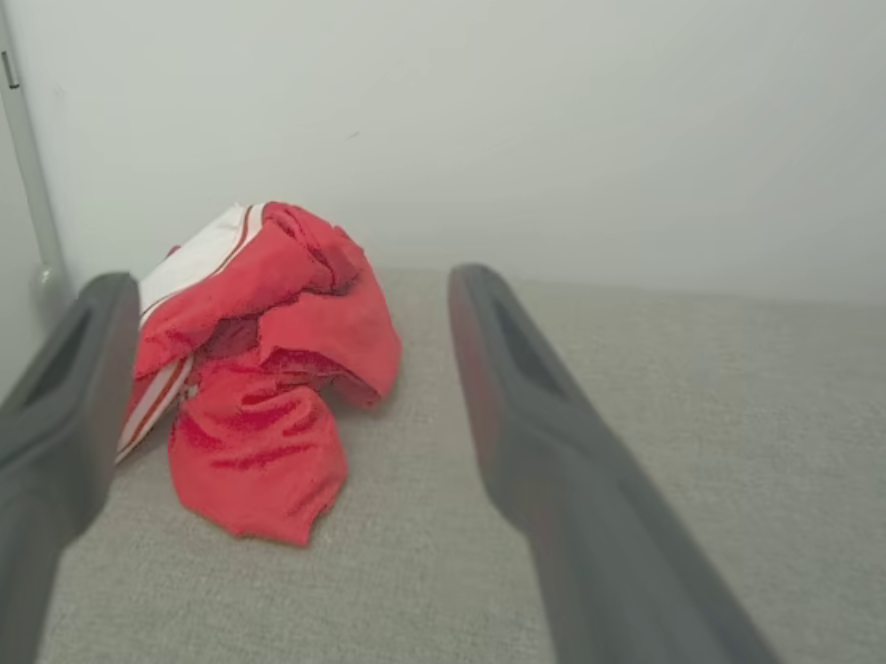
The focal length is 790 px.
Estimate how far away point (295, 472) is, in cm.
32.5
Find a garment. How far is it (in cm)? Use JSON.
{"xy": [264, 365], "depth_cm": 35.0}
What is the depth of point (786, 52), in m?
0.57
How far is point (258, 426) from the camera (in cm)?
34.3
